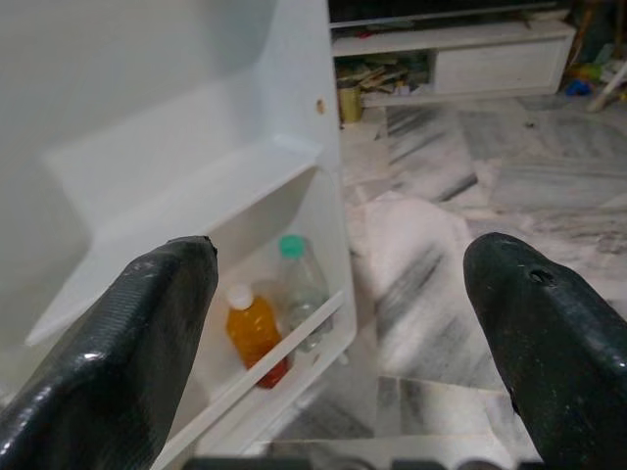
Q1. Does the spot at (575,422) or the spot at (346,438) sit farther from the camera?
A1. the spot at (346,438)

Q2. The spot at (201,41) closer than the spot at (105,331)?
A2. no

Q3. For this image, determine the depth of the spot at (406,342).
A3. about 94.5 cm

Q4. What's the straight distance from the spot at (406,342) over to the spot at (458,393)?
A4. about 15.6 cm

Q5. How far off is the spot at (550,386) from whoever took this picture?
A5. about 6.8 cm

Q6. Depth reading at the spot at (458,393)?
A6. about 84.5 cm

